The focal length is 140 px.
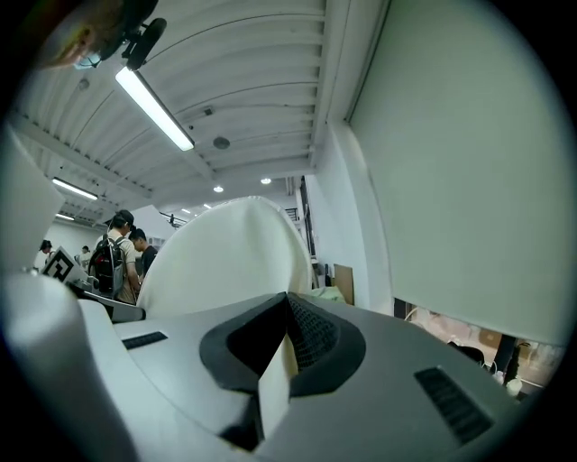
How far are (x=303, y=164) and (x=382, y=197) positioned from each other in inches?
65.30

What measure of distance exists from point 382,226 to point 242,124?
6.437 ft

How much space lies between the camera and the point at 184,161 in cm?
185.5

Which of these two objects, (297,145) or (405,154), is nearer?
(405,154)

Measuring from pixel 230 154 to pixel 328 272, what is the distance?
8.237ft

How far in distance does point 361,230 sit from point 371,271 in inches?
13.28

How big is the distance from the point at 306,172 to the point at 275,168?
55.4 centimetres

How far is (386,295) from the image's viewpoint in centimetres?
90.1

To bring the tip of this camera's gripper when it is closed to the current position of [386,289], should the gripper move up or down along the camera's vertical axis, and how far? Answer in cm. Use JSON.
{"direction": "down", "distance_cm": 44.3}

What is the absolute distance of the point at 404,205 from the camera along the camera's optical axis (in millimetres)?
735

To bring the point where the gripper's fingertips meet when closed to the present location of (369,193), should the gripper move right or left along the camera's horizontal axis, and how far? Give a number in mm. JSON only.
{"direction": "right", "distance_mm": 707}

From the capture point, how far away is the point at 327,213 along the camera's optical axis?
1.964 meters

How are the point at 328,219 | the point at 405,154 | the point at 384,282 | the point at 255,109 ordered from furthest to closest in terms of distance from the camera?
the point at 328,219 → the point at 255,109 → the point at 384,282 → the point at 405,154

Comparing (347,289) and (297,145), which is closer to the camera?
(347,289)

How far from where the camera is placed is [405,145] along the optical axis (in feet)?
2.000

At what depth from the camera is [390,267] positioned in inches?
36.25

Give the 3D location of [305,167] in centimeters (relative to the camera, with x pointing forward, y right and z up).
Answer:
(226.3, 28.9, 107.0)

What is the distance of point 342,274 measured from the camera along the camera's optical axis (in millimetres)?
1574

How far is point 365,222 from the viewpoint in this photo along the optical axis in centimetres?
103.0

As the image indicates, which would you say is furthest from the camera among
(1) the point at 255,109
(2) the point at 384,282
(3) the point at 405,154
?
(1) the point at 255,109

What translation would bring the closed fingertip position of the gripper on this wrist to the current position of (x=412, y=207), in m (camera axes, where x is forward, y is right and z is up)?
(0.559, 0.774, 0.178)

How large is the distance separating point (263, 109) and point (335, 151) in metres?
0.987

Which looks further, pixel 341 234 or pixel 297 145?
pixel 297 145

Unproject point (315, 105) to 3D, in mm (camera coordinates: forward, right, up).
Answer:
(1268, 323, 1459)

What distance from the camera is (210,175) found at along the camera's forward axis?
223.6cm

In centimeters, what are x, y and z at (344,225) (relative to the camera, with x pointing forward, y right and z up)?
(137.2, 59.2, 3.2)

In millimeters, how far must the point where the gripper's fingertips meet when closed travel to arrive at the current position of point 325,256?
2429
